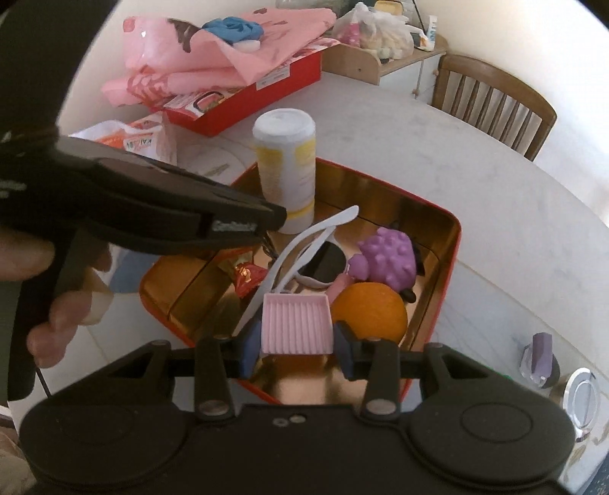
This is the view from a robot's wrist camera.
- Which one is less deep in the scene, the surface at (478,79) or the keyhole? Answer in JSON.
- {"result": null}
- Which has the lower depth value, the surface at (137,197) or the surface at (522,384)? Answer in JSON.
- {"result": "surface at (137,197)"}
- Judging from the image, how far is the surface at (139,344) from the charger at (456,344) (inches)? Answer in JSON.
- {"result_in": null}
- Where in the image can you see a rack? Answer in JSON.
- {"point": null}
- Locate the pink ribbed tray with one point. Answer in JSON.
- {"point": [296, 324]}
